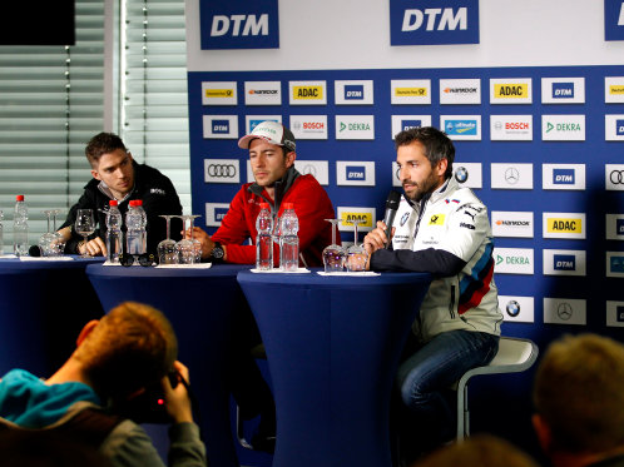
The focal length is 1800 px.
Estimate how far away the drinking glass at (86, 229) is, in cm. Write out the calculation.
Edges: (85, 209), (85, 245)
Real span: about 17.9 cm
Apparent span = 245 - 209 = 36 px
Depth = focal length * real span / apparent span = 1800 * 17.9 / 36 = 895.0 cm
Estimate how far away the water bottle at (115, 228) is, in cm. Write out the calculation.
Edges: (114, 200), (114, 264)
Real span: about 29.7 cm
Apparent span = 264 - 200 = 64 px
Depth = focal length * real span / apparent span = 1800 * 29.7 / 64 = 835.3 cm
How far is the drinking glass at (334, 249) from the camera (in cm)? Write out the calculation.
Edges: (334, 218), (334, 272)
Real span: about 21.6 cm
Apparent span = 272 - 218 = 54 px
Depth = focal length * real span / apparent span = 1800 * 21.6 / 54 = 720.0 cm
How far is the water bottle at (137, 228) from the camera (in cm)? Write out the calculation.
Edges: (136, 199), (136, 255)
Real span: about 25.4 cm
Apparent span = 255 - 199 = 56 px
Depth = focal length * real span / apparent span = 1800 * 25.4 / 56 = 816.4 cm
